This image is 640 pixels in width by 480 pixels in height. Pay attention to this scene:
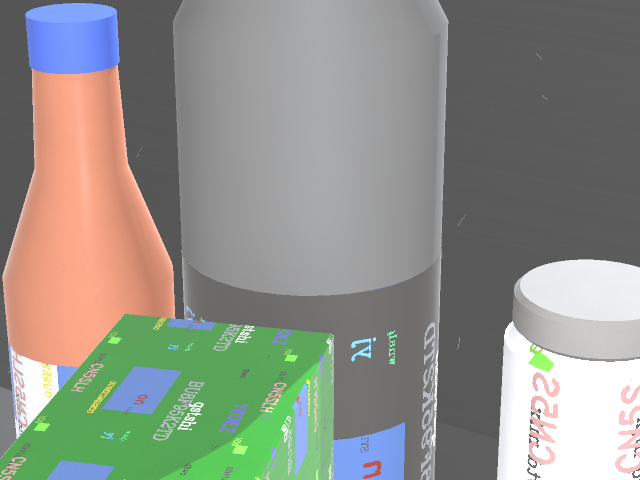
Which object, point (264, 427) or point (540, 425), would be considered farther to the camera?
point (540, 425)

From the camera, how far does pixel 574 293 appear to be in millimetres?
497

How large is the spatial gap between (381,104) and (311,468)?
0.365 feet

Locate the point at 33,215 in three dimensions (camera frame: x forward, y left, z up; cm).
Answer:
(48.7, 9.7, 0.8)

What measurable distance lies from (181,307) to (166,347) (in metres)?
0.682

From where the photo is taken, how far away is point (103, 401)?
1.224 feet

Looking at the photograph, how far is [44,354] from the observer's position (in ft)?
1.612

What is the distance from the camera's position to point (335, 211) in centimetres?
43.7

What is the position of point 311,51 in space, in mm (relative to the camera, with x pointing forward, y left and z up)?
(418, 2, 55)

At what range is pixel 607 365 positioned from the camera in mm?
481

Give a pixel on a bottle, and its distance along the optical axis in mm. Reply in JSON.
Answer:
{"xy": [77, 212], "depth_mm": 481}

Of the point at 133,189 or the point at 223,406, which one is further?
the point at 133,189

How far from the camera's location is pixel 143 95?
1.036 metres

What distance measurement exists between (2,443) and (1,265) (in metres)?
0.523

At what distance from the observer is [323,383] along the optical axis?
0.403 meters

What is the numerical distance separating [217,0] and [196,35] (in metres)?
0.012

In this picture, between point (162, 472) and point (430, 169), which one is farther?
point (430, 169)

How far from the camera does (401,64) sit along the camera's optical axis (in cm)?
42.9
